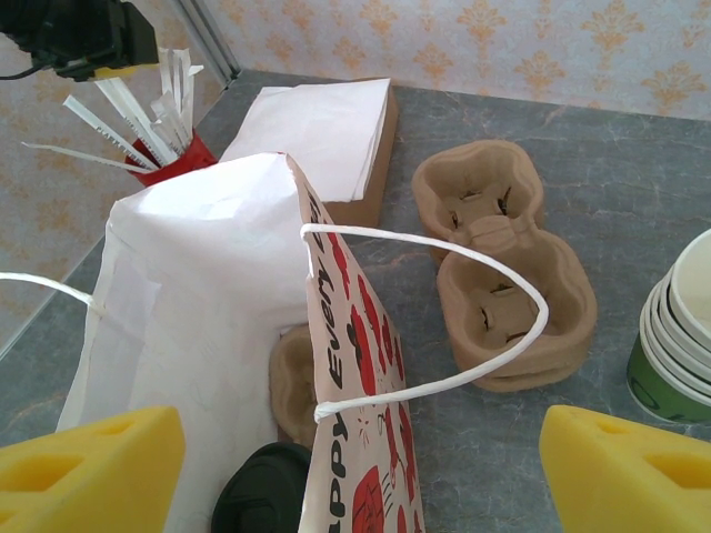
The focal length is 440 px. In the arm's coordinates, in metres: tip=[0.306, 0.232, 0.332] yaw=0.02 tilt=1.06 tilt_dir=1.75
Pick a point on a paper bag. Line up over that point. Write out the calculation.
Paper bag: pixel (201, 290)
Spot straight below the gripper: (470, 515)
Error right in the picture ~ -0.156 m
Error up in the picture ~ 0.133 m
Picture right, in the arm's axes = (cos(yaw), sin(yaw)) = (cos(0.02), sin(0.02)) = (1.000, 0.020)
Picture up, in the arm's axes = (-sin(yaw), cos(yaw)) = (-0.020, 1.000)
Move = error right * picture right + error up * picture up = -0.156 * (1.000, 0.020) + 0.133 * (-0.020, 1.000) = (-0.159, 0.130) m
New position = tip + move = (0.306, 0.232) + (-0.159, 0.130) = (0.147, 0.362) m
Distance to move = sqrt((-0.159)**2 + 0.130**2) = 0.205 m
Lined up to begin with (within 0.02 m)? 0.205 >= 0.02, so no
